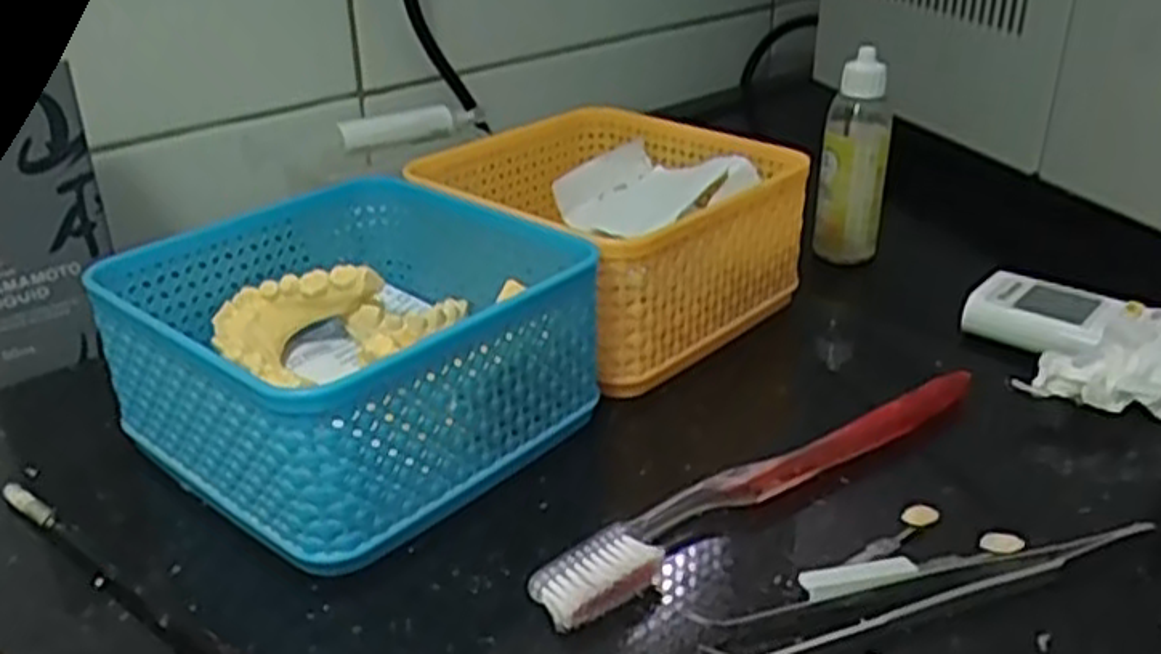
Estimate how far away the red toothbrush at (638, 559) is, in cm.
32.1
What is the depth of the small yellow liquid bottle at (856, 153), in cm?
50.2
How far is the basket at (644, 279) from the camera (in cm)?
43.2
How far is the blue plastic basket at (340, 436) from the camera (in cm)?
34.8
